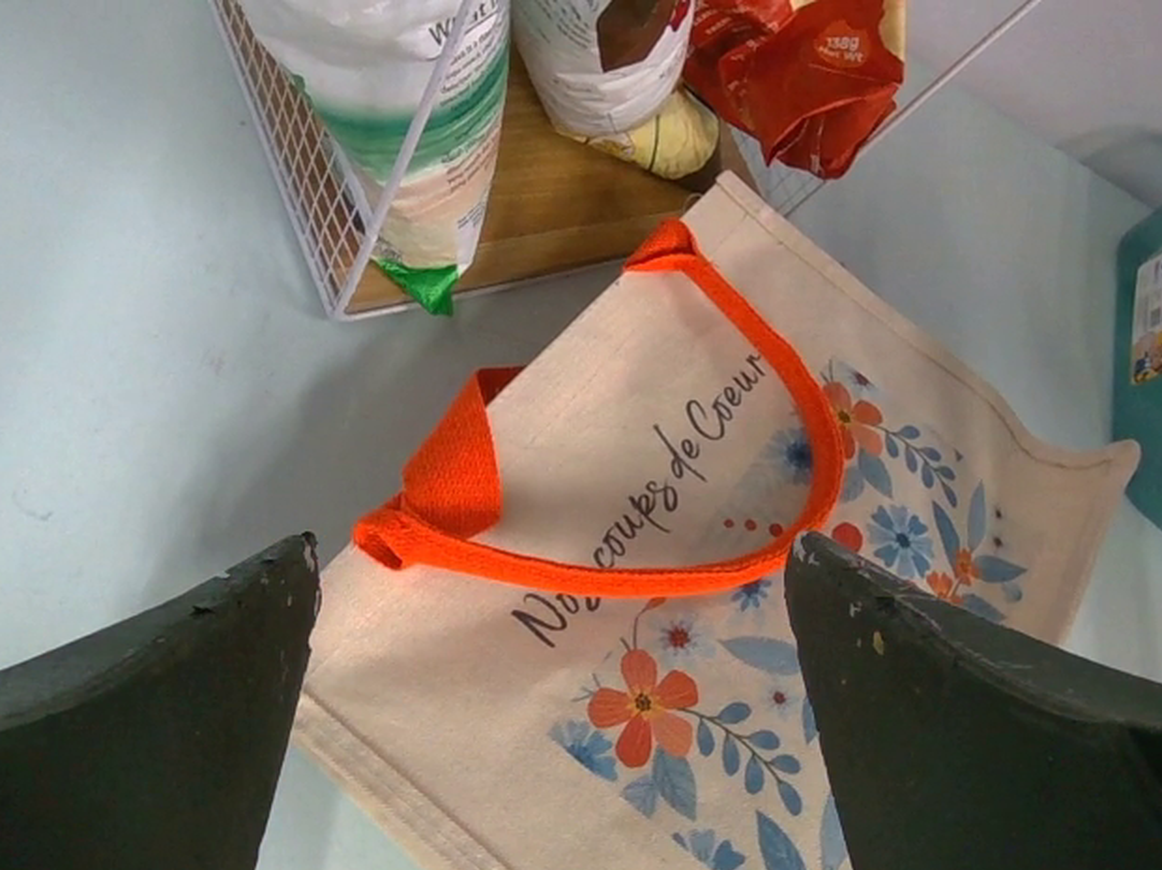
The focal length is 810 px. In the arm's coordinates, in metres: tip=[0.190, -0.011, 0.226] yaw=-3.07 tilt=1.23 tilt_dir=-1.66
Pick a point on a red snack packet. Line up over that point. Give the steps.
Red snack packet: at (792, 70)
Where the gripper would land: (368, 639)
Gap right in the picture: about 0.164 m
Gap up in the picture: about 0.259 m
Picture right, in the arm's axes = (cos(yaw), sin(yaw)) = (cos(-3.07), sin(-3.07)) = (-0.997, -0.072)
Picture up, in the arm's axes = (-sin(yaw), cos(yaw)) = (0.072, -0.997)
Move = gap right * picture right + gap up * picture up = 0.164 * (-0.997, -0.072) + 0.259 * (0.072, -0.997) = (-0.145, -0.270) m
Goal = tip + move = (0.190, -0.011) + (-0.145, -0.270) = (0.045, -0.281) m
Length of the move = sqrt((-0.145)^2 + (-0.270)^2) = 0.306 m
Lined up before moving (within 0.02 m)? 0.306 >= 0.02, so no
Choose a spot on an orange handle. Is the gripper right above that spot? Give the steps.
Orange handle: at (416, 532)
Where the gripper would land: (368, 639)
Gap right in the picture: about 0.010 m
Gap up in the picture: about 0.036 m
Picture right, in the arm's axes = (cos(yaw), sin(yaw)) = (cos(-3.07), sin(-3.07)) = (-0.997, -0.072)
Picture up, in the arm's axes = (-sin(yaw), cos(yaw)) = (0.072, -0.997)
Move = gap right * picture right + gap up * picture up = 0.010 * (-0.997, -0.072) + 0.036 * (0.072, -0.997) = (-0.007, -0.037) m
Goal = tip + move = (0.190, -0.011) + (-0.007, -0.037) = (0.183, -0.048) m
Length of the move = sqrt((-0.007)^2 + (-0.037)^2) = 0.038 m
Lined up (within 0.02 m)? 0.038 >= 0.02, so no
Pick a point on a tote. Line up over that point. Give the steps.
Tote: at (560, 721)
Where the gripper would land: (368, 639)
Gap right in the picture: about 0.066 m
Gap up in the picture: about -0.029 m
Picture right, in the arm's axes = (cos(yaw), sin(yaw)) = (cos(-3.07), sin(-3.07)) = (-0.997, -0.072)
Picture up, in the arm's axes = (-sin(yaw), cos(yaw)) = (0.072, -0.997)
Move = gap right * picture right + gap up * picture up = 0.066 * (-0.997, -0.072) + (-0.029) * (0.072, -0.997) = (-0.068, 0.024) m
Goal = tip + move = (0.190, -0.011) + (-0.068, 0.024) = (0.122, 0.013) m
Length of the move = sqrt((-0.068)^2 + 0.024^2) = 0.072 m
Lined up before moving (within 0.02 m)? 0.072 >= 0.02, so no
